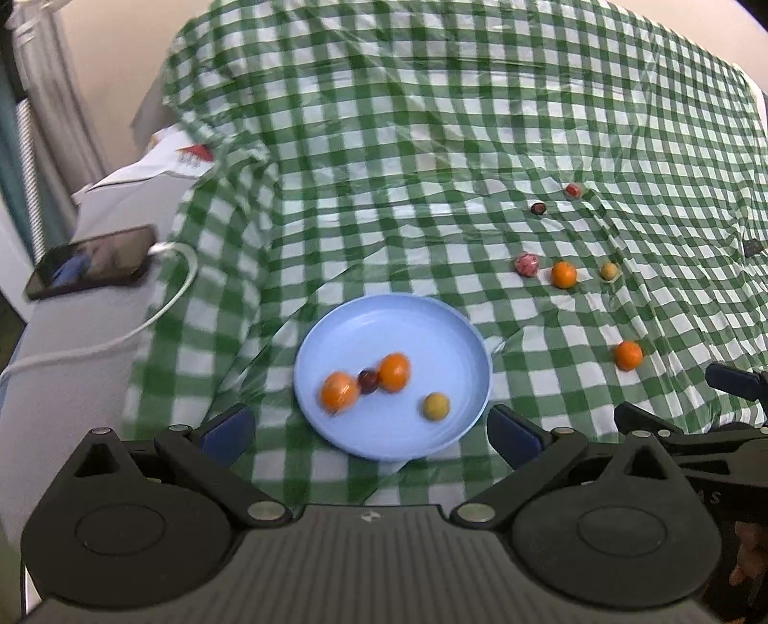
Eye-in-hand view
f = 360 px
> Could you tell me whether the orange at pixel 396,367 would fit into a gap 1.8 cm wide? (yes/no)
No.
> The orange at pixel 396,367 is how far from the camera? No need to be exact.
35 cm.
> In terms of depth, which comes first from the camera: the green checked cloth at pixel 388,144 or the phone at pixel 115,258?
The phone.
